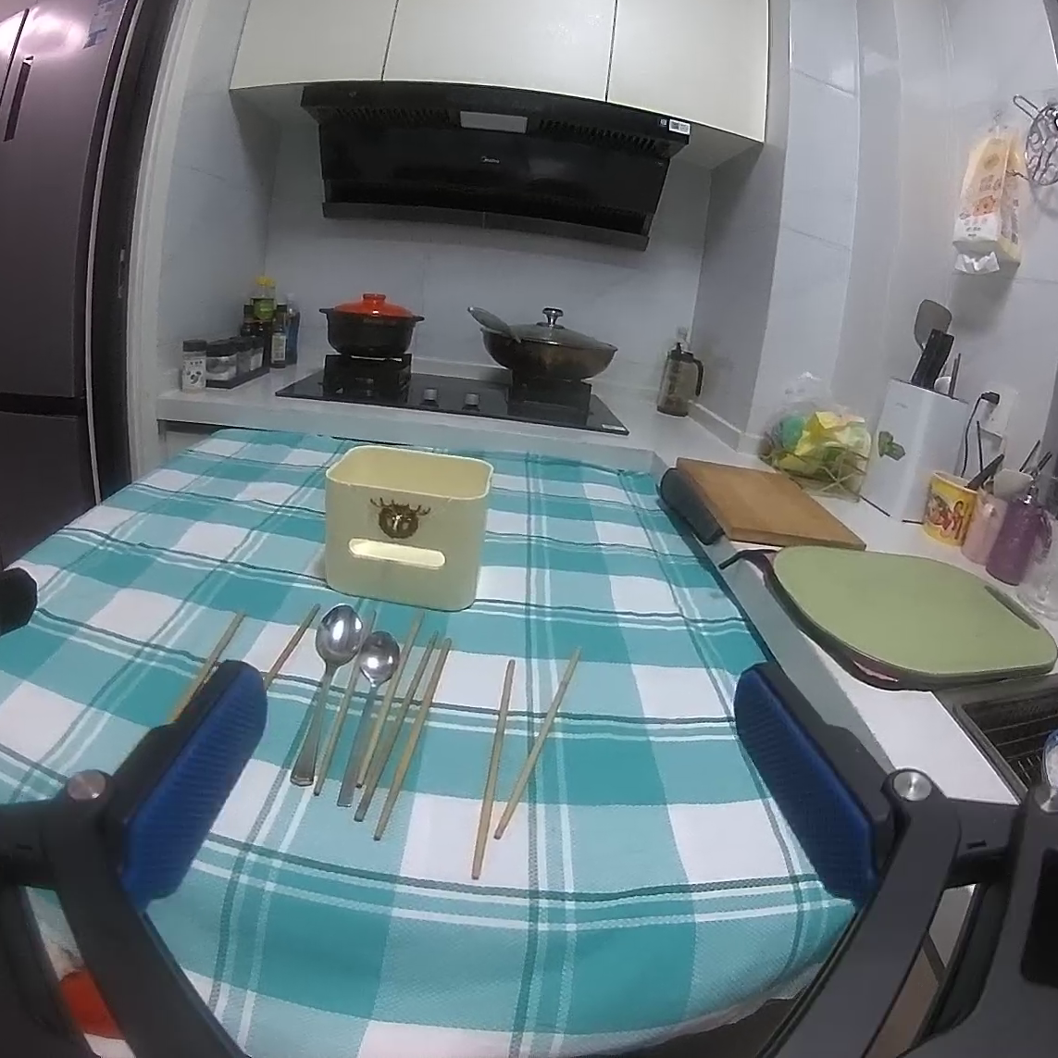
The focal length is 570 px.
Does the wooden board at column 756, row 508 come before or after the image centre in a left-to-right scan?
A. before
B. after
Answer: B
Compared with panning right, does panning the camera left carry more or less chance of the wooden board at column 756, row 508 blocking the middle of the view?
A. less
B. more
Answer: A
